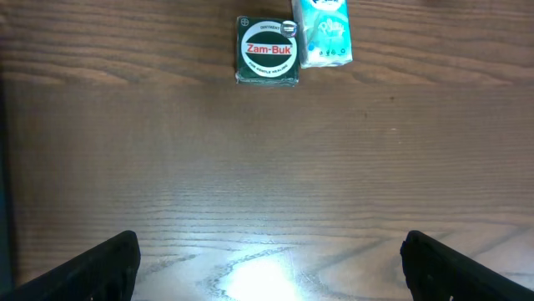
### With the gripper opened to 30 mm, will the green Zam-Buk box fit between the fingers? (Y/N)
N

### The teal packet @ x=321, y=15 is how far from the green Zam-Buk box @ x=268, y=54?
About 65 mm, straight-line.

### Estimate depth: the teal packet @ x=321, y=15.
Roughly 267 mm.

